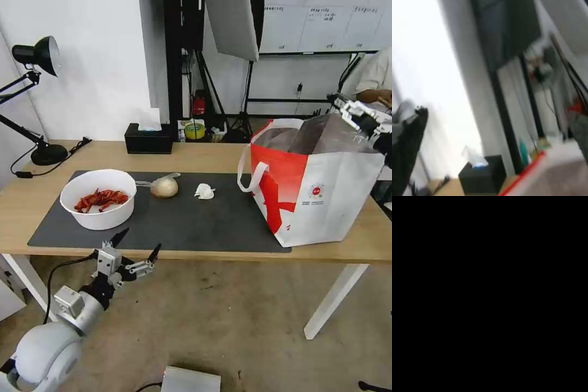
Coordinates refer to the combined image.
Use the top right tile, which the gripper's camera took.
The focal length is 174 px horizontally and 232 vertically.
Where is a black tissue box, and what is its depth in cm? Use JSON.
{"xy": [484, 178], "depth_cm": 78.9}
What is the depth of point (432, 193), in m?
1.008
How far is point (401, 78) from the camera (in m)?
1.129
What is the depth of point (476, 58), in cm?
91.1
